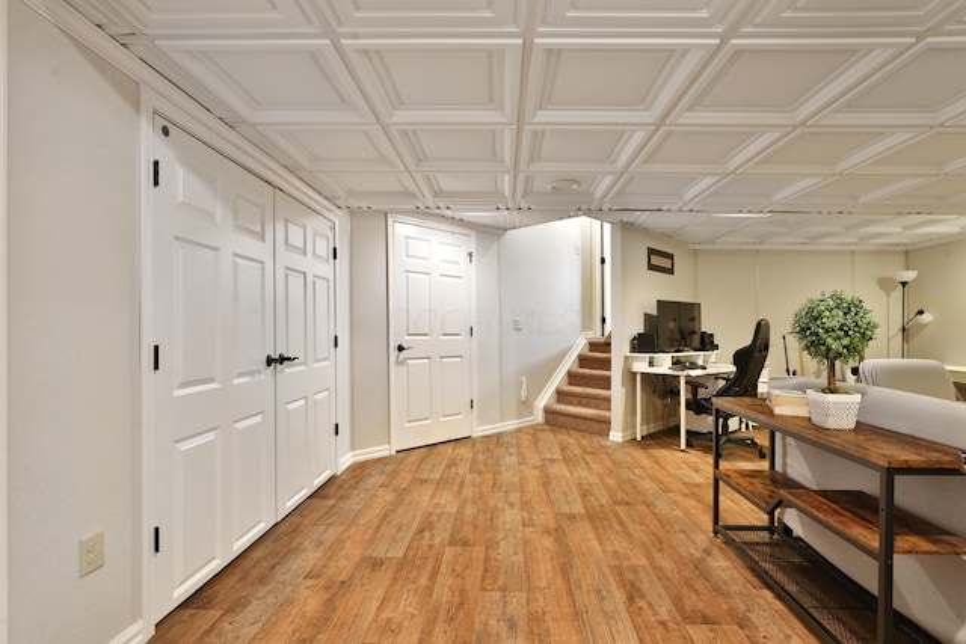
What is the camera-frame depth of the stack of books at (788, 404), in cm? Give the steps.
Edges: (767, 401), (808, 403)
Actual size across the view ≈ 19.2 cm
Apparent size = √((808 − 767)² + (403 − 401)²) = 41 px
Focal length ≈ 430 px
Distance = focal length × actual size / apparent size = 430 × 19.2 / 41 = 201.4 cm
